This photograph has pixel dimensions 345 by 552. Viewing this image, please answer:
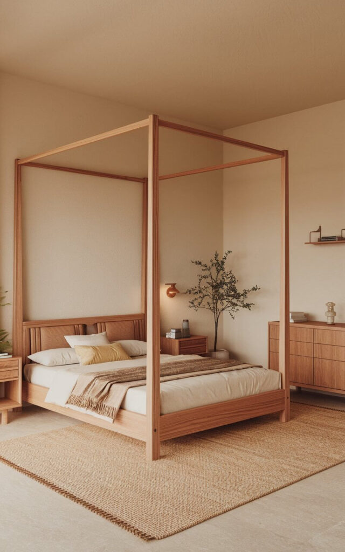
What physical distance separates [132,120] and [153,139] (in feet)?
9.03

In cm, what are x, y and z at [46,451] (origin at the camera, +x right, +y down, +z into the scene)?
(-99, 138, 427)

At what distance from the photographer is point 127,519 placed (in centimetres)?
308

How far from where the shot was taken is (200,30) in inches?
181

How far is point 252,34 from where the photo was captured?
4668 millimetres

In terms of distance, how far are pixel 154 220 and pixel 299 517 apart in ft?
7.23

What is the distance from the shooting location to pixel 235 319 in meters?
7.54

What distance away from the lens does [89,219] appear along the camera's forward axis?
6160 mm

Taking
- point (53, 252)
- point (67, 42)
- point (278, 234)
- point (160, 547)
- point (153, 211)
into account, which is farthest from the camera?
point (278, 234)

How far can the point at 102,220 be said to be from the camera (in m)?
6.29

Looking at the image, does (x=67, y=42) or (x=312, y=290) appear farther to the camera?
(x=312, y=290)

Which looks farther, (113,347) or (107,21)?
(113,347)

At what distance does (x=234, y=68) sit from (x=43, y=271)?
2.85 m

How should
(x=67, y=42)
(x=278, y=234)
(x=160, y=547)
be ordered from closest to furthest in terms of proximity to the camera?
(x=160, y=547) → (x=67, y=42) → (x=278, y=234)

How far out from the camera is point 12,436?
470cm

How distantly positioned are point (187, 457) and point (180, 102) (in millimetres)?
4150

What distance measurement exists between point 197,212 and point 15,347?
10.3ft

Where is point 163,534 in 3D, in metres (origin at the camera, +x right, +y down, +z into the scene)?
(-0.05, 1.39, 2.92)

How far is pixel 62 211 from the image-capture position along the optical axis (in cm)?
594

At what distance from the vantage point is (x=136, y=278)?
6.62 meters

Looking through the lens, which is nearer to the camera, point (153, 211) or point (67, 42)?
point (153, 211)

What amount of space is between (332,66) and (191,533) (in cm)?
444

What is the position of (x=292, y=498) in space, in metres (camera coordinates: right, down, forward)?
(0.75, 1.39, 3.41)
